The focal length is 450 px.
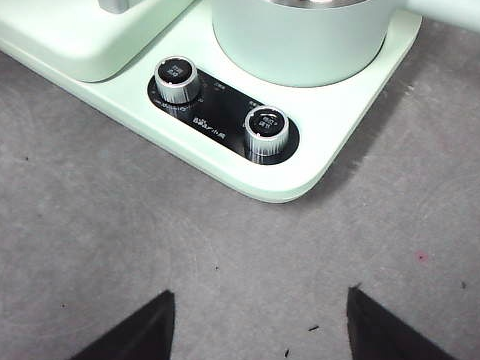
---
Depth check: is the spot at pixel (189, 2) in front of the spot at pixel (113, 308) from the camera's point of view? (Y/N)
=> N
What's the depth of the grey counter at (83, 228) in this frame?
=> 37.4 cm from the camera.
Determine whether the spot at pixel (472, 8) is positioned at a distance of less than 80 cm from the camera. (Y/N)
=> Y
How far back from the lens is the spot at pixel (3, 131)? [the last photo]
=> I'd say 42.2 cm.
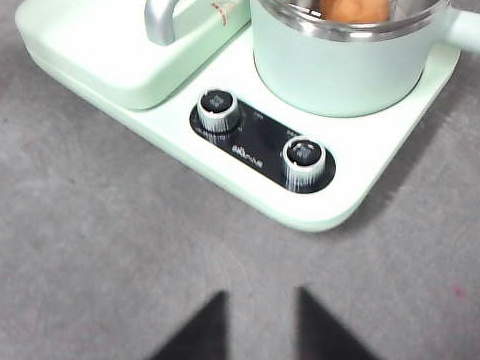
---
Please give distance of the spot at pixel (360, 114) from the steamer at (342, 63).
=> My estimate is 6.0 cm.
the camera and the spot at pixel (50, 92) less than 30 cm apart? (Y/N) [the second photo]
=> N
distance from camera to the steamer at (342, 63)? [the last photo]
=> It's about 32.6 cm away.
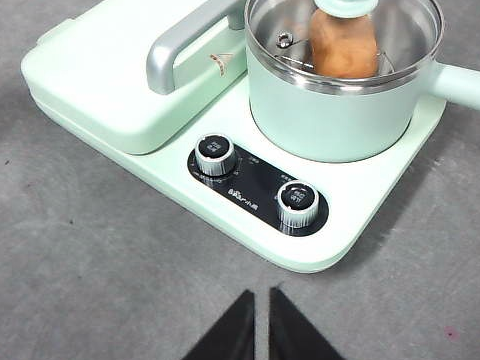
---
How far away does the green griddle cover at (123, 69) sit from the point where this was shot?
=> The green griddle cover at (123, 69) sits about 41.9 cm away.
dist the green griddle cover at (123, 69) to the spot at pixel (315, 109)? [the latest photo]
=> They're about 18.6 cm apart.
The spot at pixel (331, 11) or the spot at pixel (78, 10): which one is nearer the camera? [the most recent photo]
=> The spot at pixel (331, 11) is closer.
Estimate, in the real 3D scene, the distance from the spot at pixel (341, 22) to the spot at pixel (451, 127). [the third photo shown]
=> Roughly 20.0 cm in a straight line.
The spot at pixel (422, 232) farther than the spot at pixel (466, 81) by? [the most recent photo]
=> About 5.4 cm further away.
